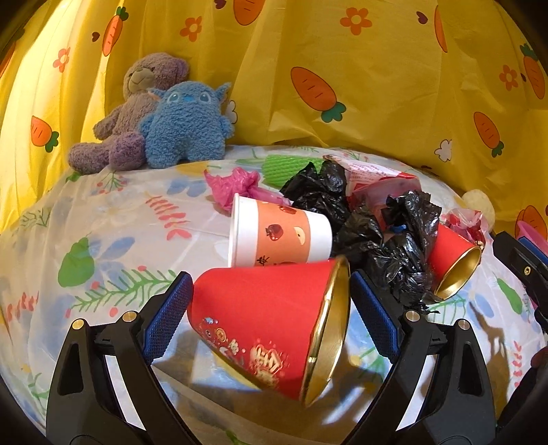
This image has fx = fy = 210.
From the lens, the surface at <321, 264> is about 0.102 meters away.
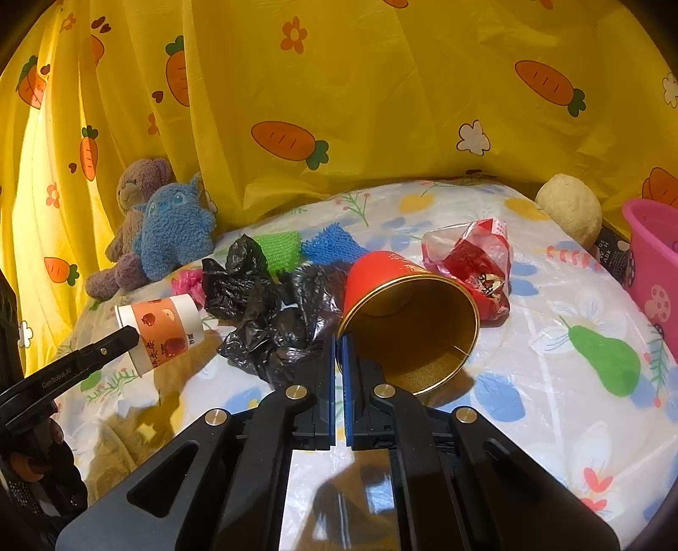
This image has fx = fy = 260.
From the lens, the surface at <326, 217> is about 0.455 meters away.
